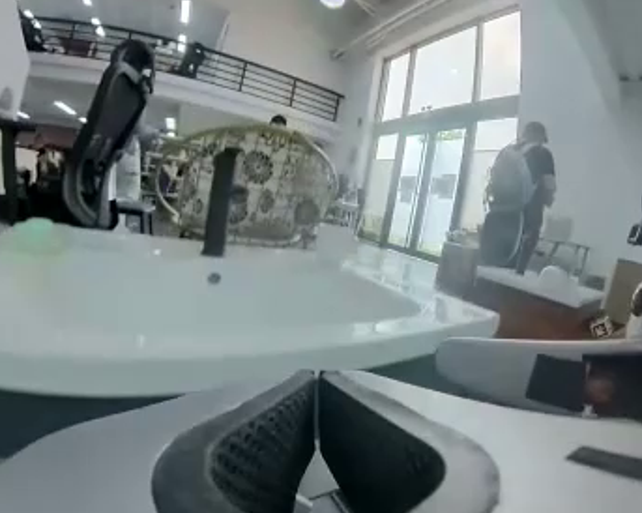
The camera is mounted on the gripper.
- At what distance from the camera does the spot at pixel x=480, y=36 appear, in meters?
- It's about 3.587 meters away.
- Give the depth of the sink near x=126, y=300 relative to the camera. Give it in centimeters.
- That's 24.8 centimeters.
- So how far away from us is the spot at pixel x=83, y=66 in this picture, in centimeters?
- That's 364.7 centimeters.
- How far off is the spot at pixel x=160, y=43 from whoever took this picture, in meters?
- I'd estimate 4.368 meters.
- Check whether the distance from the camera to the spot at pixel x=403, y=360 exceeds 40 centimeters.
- no
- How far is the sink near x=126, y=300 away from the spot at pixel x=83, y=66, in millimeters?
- ~6517 millimeters
